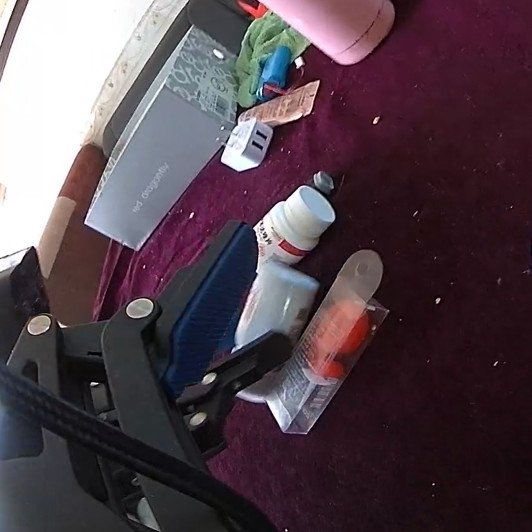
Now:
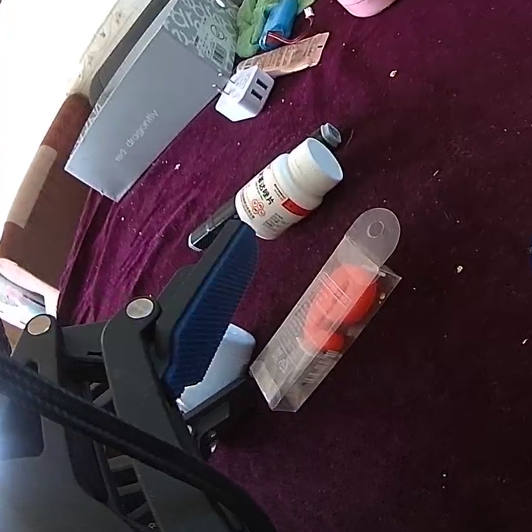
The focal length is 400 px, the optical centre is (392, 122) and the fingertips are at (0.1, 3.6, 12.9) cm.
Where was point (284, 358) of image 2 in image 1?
[292, 386]
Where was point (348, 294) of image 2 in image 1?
[342, 327]
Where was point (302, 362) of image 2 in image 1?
[308, 389]
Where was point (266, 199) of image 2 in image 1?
[265, 240]
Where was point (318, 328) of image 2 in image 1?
[318, 358]
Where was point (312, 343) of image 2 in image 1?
[314, 372]
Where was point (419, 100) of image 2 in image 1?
[400, 144]
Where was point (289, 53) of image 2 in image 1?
[284, 103]
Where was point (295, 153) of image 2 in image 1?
[290, 199]
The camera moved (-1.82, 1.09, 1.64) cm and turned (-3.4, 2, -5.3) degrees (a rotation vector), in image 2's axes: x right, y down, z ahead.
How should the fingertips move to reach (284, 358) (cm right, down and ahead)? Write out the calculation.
In image 1: (292, 386)
Lens distortion: too large to triangulate
Estimated depth ≈ 14.6 cm
Right of the camera ≈ -4.7 cm
Down from the camera ≈ 10.2 cm
From the fingertips = (right, down, depth) − fingertips = (-4.7, 10.2, 14.6) − (0.1, 3.6, 12.9) = (-4.8, 6.6, 1.7) cm
If I closed now, would that point be between the fingertips? no
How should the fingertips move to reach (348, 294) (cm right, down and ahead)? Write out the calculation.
In image 1: (342, 327)
Lens distortion: too large to triangulate
Estimated depth ≈ 14.9 cm
Right of the camera ≈ -1.7 cm
Down from the camera ≈ 6.9 cm
From the fingertips = (right, down, depth) − fingertips = (-1.7, 6.9, 14.9) − (0.1, 3.6, 12.9) = (-1.8, 3.3, 2.0) cm
If I closed now, would that point be between the fingertips? no
